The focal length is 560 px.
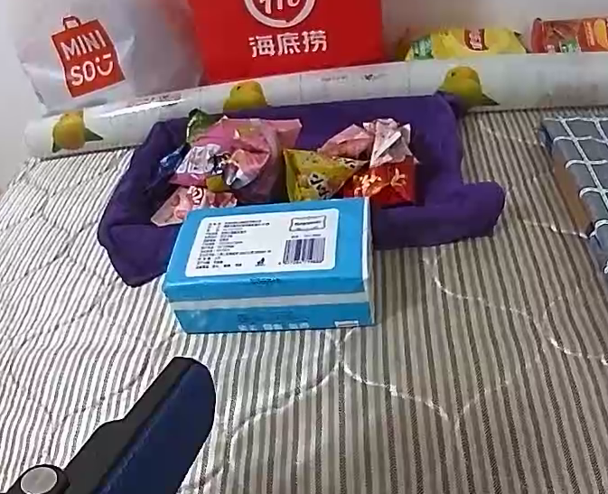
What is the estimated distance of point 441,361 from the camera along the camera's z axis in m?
0.38

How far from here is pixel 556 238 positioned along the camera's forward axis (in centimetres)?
44.6

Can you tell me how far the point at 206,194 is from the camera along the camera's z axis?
0.53m

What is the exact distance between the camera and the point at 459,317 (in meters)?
0.41

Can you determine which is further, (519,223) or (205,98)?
(205,98)

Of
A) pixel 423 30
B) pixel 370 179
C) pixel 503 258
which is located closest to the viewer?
pixel 503 258

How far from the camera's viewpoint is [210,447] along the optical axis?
1.195 feet

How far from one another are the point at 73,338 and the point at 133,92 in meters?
0.33

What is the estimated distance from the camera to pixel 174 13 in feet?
2.14

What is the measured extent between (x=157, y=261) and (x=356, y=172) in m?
0.20

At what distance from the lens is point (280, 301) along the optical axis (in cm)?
40.6

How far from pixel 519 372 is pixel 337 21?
44.2cm

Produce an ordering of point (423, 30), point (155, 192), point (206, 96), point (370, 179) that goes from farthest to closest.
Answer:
point (423, 30), point (206, 96), point (155, 192), point (370, 179)

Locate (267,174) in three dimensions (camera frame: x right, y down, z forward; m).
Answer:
(-0.033, -0.063, 0.490)

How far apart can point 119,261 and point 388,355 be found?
0.26 m

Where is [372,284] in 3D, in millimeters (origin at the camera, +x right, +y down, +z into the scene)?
(54, 30, 438)

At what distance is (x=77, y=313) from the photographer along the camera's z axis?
1.603 feet

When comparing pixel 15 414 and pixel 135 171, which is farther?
pixel 135 171

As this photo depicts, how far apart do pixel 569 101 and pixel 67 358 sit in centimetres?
59.5

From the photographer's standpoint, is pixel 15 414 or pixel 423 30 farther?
pixel 423 30

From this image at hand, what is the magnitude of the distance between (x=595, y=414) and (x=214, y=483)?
25.6cm

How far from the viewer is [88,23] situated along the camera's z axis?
1.987 ft

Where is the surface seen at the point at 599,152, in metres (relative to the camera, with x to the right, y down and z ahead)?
(0.273, -0.088, 0.461)
